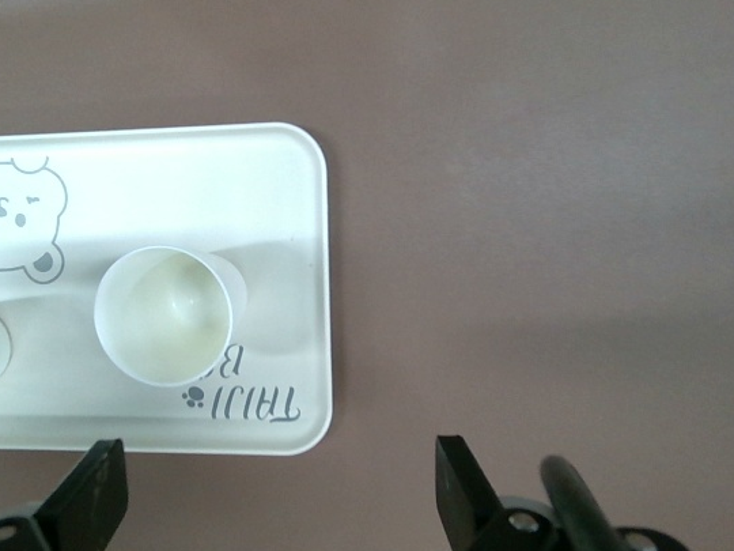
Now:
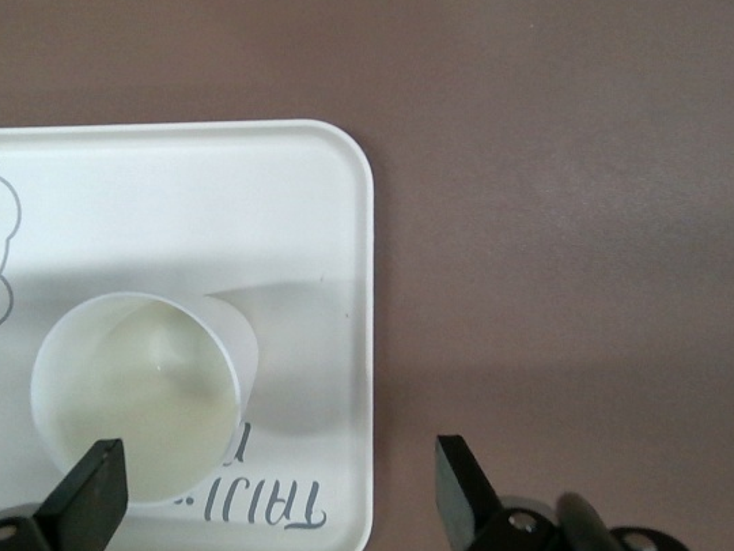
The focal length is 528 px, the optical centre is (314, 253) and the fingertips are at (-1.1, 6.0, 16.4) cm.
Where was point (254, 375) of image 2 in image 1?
[244, 310]
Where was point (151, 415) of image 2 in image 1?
[172, 340]
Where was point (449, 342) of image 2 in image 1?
[386, 284]
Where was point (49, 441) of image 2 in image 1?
[111, 350]
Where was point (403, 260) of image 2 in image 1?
[350, 224]
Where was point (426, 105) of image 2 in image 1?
[364, 108]
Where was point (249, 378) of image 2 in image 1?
[240, 312]
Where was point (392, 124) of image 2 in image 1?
[340, 123]
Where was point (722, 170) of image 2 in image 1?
[581, 152]
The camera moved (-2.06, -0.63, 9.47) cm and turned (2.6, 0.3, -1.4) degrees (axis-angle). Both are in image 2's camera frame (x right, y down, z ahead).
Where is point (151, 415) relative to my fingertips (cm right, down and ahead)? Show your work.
Same point in image 1: (172, 340)
Lens distortion: small
With the camera's turn undone = (172, 340) rotated by (-2.6, -0.3, 1.4) degrees = (165, 361)
Parallax in y = 361 - 415 = -54 px
Pixels from centre = 361 - 253 = 108 px
Depth = (focal length * move down - pixels from centre * move ahead) / parallax = (528 * (-0.63) - 108 * 9.47) / (-54) = (-332.64 - 1022.76) / (-54) = -1355.4 / (-54) = 25.1 cm
Right of the camera = (x - centre x) * depth / focal length = (151 - 314) * 25.1 / 528 = -7.7 cm
Down from the camera = (y - centre y) * depth / focal length = (415 - 253) * 25.1 / 528 = 7.7 cm
From the fingertips = (right, down, depth) - fingertips = (-7.7, 7.7, 25.1) - (-1.1, 6.0, 16.4) = (-6.6, 1.7, 8.7) cm
Would the fingertips close on that exact spot? no
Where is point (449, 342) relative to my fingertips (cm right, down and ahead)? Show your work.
Same point in image 1: (386, 284)
Lens distortion: small
With the camera's turn undone = (386, 284) rotated by (-2.6, -0.3, 1.4) degrees = (382, 310)
Parallax in x = 382 - 449 = -67 px
Pixels from centre = 382 - 314 = 68 px
Depth = (focal length * move right - pixels from centre * move ahead) / parallax = (528 * (-2.06) - 68 * 9.47) / (-67) = (-1087.68 - 643.96) / (-67) = -1731.64 / (-67) = 25.8 cm
Right of the camera = (x - centre x) * depth / focal length = (449 - 314) * 25.8 / 528 = 6.6 cm
Down from the camera = (y - centre y) * depth / focal length = (342 - 253) * 25.8 / 528 = 4.3 cm
From the fingertips = (right, down, depth) - fingertips = (6.6, 4.3, 25.8) - (-1.1, 6.0, 16.4) = (7.7, -1.7, 9.4) cm
Would the fingertips close on that exact spot? no
